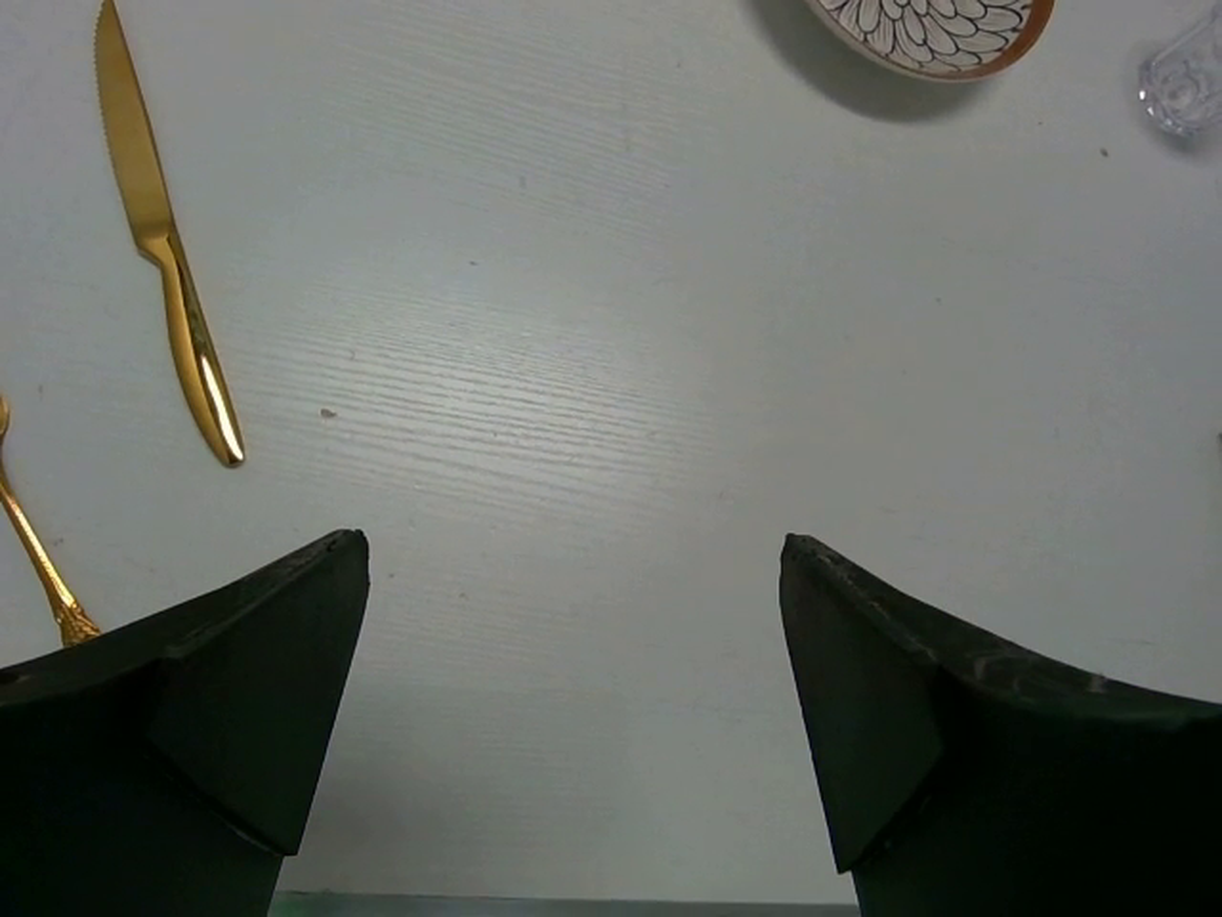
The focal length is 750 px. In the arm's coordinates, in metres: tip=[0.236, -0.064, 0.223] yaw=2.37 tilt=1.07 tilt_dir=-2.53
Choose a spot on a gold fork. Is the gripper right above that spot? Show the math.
Gold fork: pixel (62, 600)
Where the gripper would land: (443, 570)
Offset right in the picture ≈ -0.154 m
Offset up in the picture ≈ -0.013 m
Picture right, in the arm's axes = (cos(yaw), sin(yaw)) = (cos(2.37), sin(2.37)) = (-0.717, 0.697)
Picture up, in the arm's axes = (-sin(yaw), cos(yaw)) = (-0.697, -0.717)
Move = offset right × picture right + offset up × picture up = -0.154 × (-0.717, 0.697) + (-0.013) × (-0.697, -0.717) = (0.119, -0.098) m
Goal = tip + move = (0.236, -0.064) + (0.119, -0.098) = (0.355, -0.162) m
Distance to move = √(0.119² + (-0.098)²) = 0.154 m
Lined up (within 0.02 m)? 0.154 ≥ 0.02, so no
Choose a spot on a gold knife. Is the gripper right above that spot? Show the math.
Gold knife: pixel (128, 134)
Where the gripper would land: (443, 570)
Offset right in the picture ≈ -0.145 m
Offset up in the picture ≈ 0.189 m
Picture right, in the arm's axes = (cos(yaw), sin(yaw)) = (cos(2.37), sin(2.37)) = (-0.717, 0.697)
Picture up, in the arm's axes = (-sin(yaw), cos(yaw)) = (-0.697, -0.717)
Move = offset right × picture right + offset up × picture up = -0.145 × (-0.717, 0.697) + 0.189 × (-0.697, -0.717) = (-0.028, -0.237) m
Goal = tip + move = (0.236, -0.064) + (-0.028, -0.237) = (0.208, -0.301) m
Distance to move = √((-0.028)² + (-0.237)²) = 0.239 m
Lined up (within 0.02 m)? 0.239 ≥ 0.02, so no
